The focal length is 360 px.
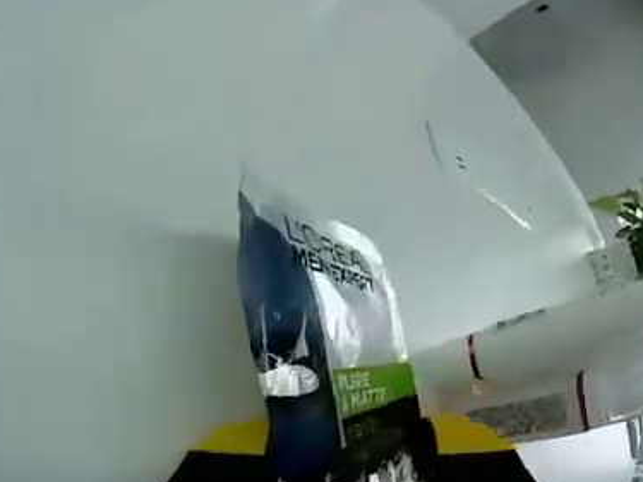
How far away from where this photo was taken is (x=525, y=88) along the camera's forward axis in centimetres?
243.1

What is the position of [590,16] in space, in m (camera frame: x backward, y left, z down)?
(-1.959, -2.197, -1.935)

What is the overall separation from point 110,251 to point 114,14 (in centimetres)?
13.6

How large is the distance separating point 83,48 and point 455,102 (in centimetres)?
42.8

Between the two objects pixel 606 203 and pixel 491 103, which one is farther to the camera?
pixel 606 203

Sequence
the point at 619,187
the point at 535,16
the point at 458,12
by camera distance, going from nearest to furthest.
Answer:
the point at 619,187 < the point at 458,12 < the point at 535,16

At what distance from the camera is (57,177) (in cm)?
10.6

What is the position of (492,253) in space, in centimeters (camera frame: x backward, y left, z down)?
(-30.9, -15.8, 1.0)

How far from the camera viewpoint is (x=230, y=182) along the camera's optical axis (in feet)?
0.511

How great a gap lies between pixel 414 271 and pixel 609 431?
622 mm

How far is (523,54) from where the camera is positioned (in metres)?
2.461

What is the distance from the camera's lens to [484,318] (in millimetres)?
252

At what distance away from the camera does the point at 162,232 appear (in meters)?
0.127

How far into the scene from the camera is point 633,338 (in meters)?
0.101

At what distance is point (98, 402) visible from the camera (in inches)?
3.52

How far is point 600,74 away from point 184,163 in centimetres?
304.6

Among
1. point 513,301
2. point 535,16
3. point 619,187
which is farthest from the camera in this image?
point 535,16

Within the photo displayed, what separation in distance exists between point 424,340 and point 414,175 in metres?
0.127

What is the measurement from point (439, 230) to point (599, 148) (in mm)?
2560

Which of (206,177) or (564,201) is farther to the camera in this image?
(564,201)

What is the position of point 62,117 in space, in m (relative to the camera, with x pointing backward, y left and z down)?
(-0.113, 0.106, -0.050)

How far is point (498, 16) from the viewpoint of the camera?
2.037m

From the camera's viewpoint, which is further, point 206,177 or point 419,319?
point 419,319
